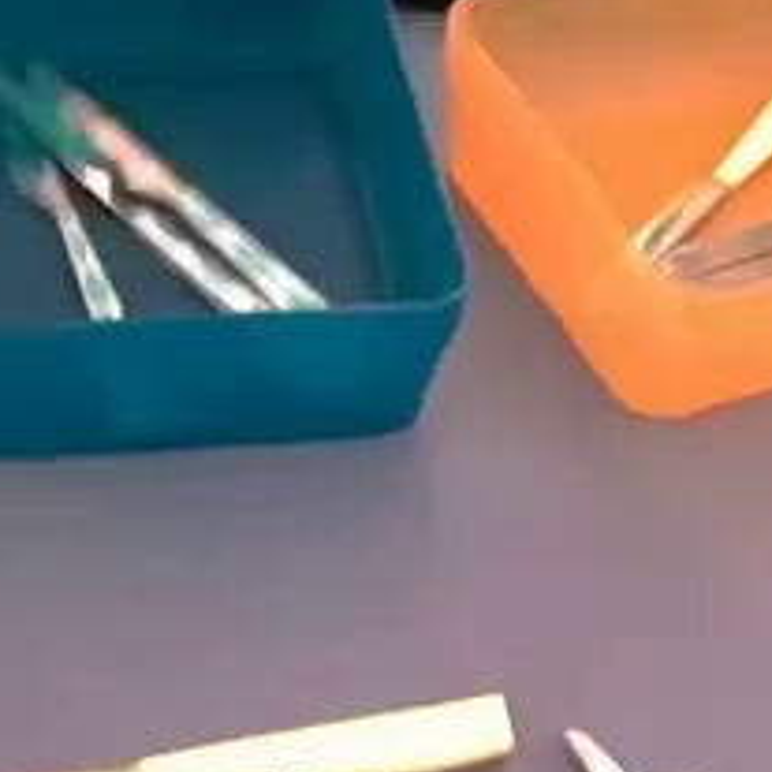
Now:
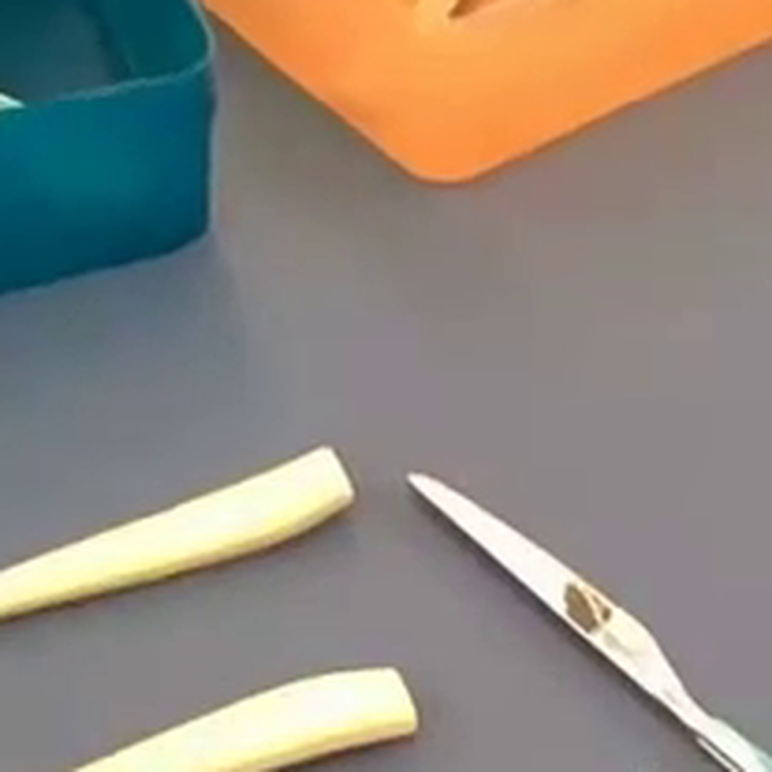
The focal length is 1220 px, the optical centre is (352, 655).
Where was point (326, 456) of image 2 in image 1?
[495, 704]
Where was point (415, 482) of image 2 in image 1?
[572, 740]
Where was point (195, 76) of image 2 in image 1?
[448, 304]
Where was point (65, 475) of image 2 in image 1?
[247, 655]
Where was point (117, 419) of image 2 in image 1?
[304, 606]
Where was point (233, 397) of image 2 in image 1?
[415, 606]
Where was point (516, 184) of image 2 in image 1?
[720, 431]
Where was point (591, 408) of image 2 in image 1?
[753, 691]
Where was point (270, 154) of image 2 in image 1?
[490, 349]
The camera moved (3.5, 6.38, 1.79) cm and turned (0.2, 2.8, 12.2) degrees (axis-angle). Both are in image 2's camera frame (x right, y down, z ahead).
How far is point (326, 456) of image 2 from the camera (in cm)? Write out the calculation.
Same point in image 1: (495, 704)
Lens distortion: small
Corrected for the turn = (495, 704) rotated by (-0.2, -2.8, -12.2) degrees = (443, 683)
Shift in y = 683 − 456 = 227 px
Pixels from centre = 683 − 655 = 28 px
Depth = (focal length × move down − pixels from centre × move ahead) / shift = (1220 × 6.38 − 28 × 1.79) / 227 = (7783.6 − 50.12) / 227 = 7733.48 / 227 = 34.1 cm
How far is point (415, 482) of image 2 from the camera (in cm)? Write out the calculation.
Same point in image 1: (572, 740)
Lens distortion: small
Corrected for the turn = (572, 740) rotated by (-0.2, -2.8, -12.2) degrees = (525, 702)
Shift in y = 702 − 482 = 220 px
Pixels from centre = 702 − 655 = 47 px
Depth = (focal length × move down − pixels from centre × move ahead) / shift = (1220 × 6.38 − 47 × 1.79) / 220 = (7783.6 − 84.13) / 220 = 7699.47 / 220 = 35.0 cm
